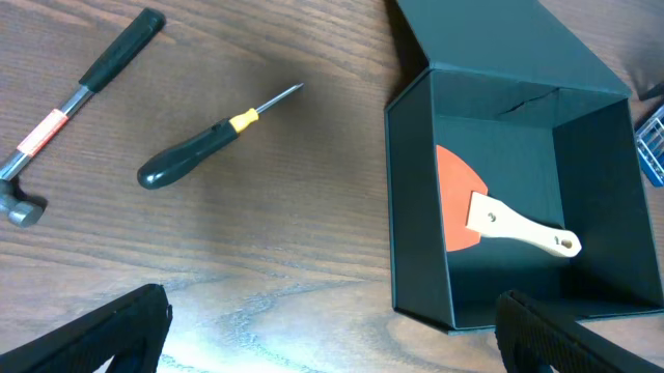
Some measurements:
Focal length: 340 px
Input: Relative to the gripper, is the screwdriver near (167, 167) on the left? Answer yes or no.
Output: Yes
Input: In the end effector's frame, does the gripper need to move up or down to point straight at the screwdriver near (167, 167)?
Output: Down
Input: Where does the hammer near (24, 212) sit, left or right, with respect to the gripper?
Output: Left
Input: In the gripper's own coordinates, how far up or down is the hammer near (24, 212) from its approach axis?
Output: Down by 3.8 cm
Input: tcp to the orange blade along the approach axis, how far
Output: 20.9 cm
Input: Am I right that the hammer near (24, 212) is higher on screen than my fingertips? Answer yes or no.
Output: Yes
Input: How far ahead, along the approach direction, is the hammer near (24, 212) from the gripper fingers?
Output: 11.7 cm
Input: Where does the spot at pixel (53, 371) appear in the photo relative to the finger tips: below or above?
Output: Below
